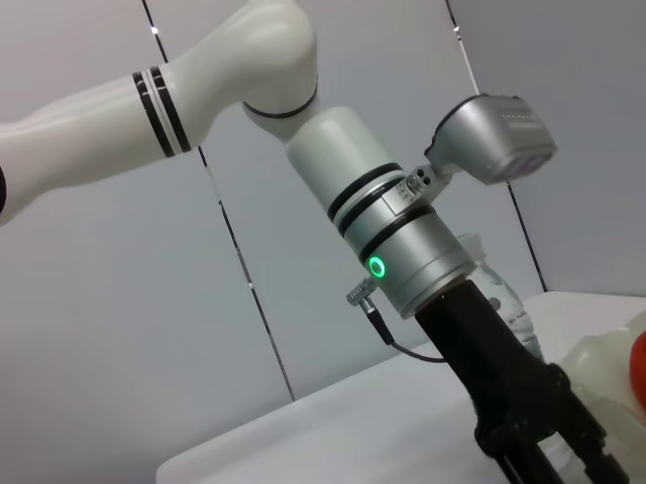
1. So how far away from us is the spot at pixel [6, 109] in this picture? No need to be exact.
Approx. 75cm.
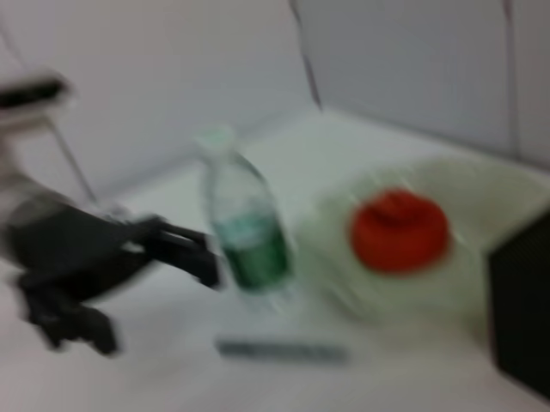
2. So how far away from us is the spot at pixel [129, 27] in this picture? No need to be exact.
Approx. 73cm.
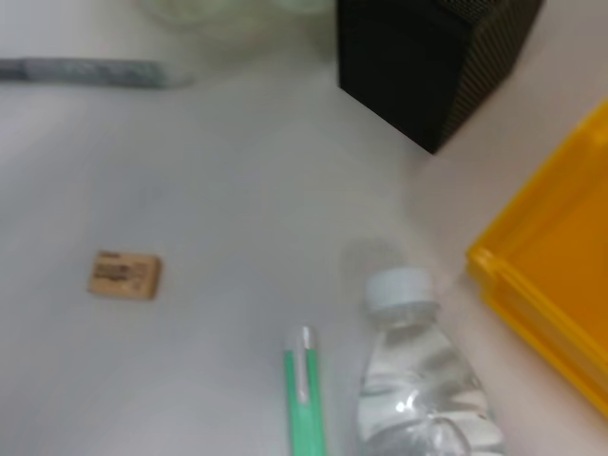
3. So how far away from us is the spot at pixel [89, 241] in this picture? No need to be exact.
Approx. 31cm.
